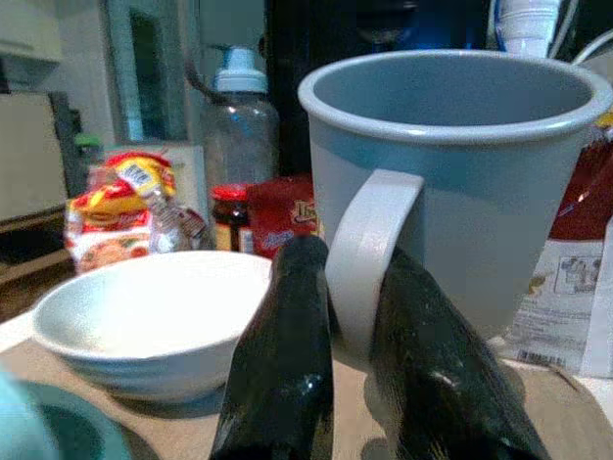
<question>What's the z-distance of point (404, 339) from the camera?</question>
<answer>Roughly 6.2 cm from the viewpoint.</answer>
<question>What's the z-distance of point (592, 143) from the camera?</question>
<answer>Roughly 24.1 cm from the viewpoint.</answer>
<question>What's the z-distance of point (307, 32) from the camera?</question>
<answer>Roughly 48.5 cm from the viewpoint.</answer>
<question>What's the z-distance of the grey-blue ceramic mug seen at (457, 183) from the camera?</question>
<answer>Roughly 9.3 cm from the viewpoint.</answer>
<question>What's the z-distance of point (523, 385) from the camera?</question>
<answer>Roughly 25.0 cm from the viewpoint.</answer>
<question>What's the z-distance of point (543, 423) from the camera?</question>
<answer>Roughly 21.8 cm from the viewpoint.</answer>
